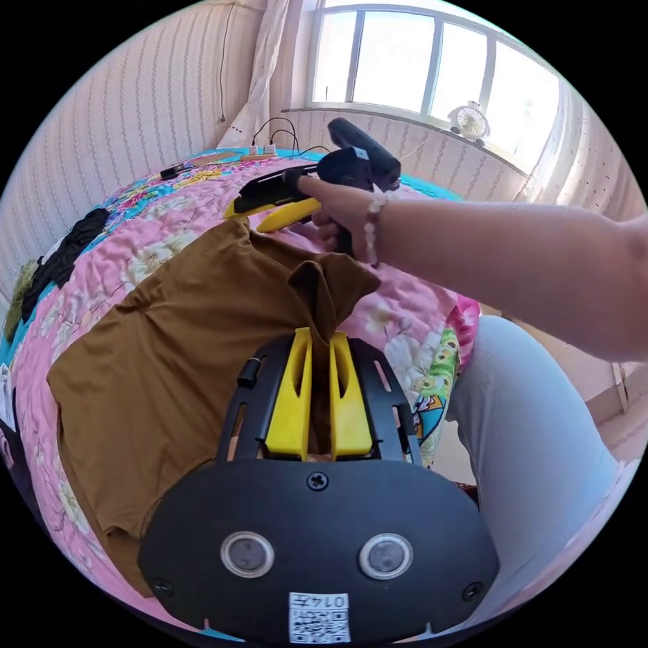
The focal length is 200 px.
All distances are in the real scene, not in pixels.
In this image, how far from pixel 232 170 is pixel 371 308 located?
0.814 meters

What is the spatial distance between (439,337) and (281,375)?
20.3 centimetres

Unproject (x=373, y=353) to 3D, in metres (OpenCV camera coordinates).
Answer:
(0.027, 0.016, 0.102)

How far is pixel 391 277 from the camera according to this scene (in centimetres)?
23.7

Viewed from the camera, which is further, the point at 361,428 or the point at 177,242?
the point at 177,242

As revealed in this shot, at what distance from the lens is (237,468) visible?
0.151 ft

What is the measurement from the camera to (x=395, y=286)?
0.755 ft

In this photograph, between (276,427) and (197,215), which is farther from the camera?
(197,215)

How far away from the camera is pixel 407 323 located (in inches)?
8.07

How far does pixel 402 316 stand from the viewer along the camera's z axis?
0.207 meters

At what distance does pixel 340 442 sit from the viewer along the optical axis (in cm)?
6.1

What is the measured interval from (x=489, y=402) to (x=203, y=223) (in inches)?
20.88

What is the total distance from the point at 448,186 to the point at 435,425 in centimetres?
141.2

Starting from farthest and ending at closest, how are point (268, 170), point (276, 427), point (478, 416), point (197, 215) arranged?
point (268, 170)
point (197, 215)
point (478, 416)
point (276, 427)

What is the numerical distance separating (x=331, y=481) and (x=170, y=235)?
43.7 centimetres

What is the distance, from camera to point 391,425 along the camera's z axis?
6.6 centimetres

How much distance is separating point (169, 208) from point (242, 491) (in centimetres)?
57.0

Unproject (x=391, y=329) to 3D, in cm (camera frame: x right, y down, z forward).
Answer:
(7.1, 0.5, 19.6)

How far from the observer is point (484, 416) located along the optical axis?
16.7 centimetres

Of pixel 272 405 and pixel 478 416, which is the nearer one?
pixel 272 405

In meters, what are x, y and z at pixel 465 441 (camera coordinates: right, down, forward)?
(0.186, 0.152, 0.187)

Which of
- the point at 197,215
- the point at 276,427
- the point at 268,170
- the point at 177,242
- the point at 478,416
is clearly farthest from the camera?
the point at 268,170

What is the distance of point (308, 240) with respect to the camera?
272 millimetres
